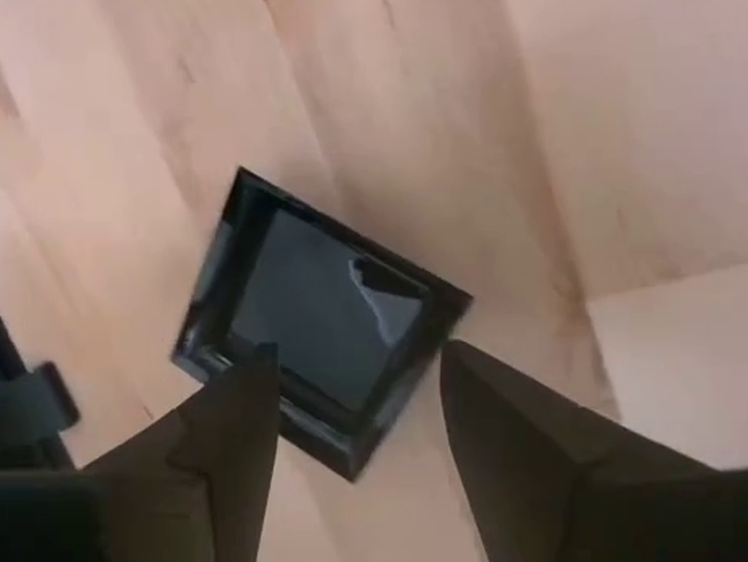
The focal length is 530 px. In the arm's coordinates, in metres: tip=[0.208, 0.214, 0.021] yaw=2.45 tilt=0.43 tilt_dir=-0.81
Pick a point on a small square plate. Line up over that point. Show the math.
Small square plate: pixel (319, 329)
Spot straight below the gripper: (400, 321)
Offset right in the picture ≈ -0.023 m
Offset up in the picture ≈ -0.006 m
Picture right, in the arm's axes = (cos(yaw), sin(yaw)) = (cos(2.45), sin(2.45)) = (-0.770, 0.638)
Picture up, in the arm's axes = (-sin(yaw), cos(yaw)) = (-0.638, -0.770)
Move = offset right · picture right + offset up · picture up = -0.023 · (-0.770, 0.638) + (-0.006) · (-0.638, -0.770) = (0.022, -0.010) m
Goal = tip + move = (0.208, 0.214) + (0.022, -0.010) = (0.230, 0.204) m
Distance to move = √(0.022² + (-0.010)²) = 0.024 m
Lined up to begin with (within 0.02 m)? 0.024 ≥ 0.02, so no
